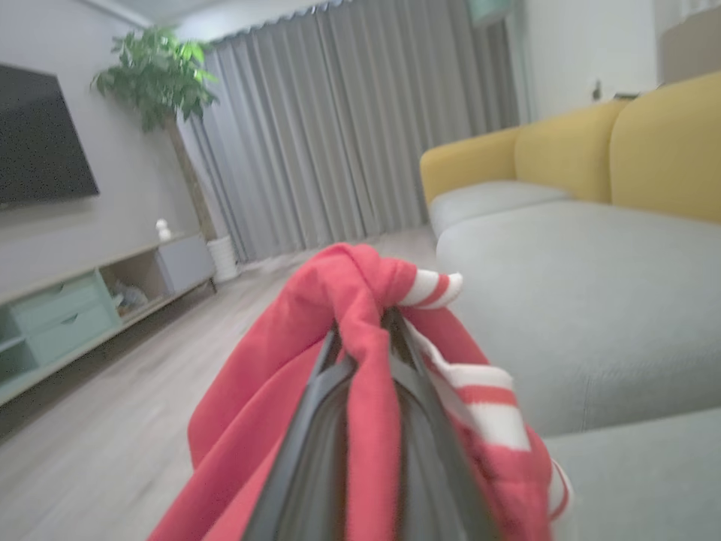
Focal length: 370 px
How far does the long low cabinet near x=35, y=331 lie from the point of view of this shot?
146.4cm
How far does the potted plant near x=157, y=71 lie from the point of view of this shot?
250.9cm
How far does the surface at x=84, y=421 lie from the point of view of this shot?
133.3cm
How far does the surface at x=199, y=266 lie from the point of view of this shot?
257.1cm
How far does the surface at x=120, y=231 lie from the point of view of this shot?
242.6cm
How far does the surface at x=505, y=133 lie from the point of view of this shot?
247.2cm
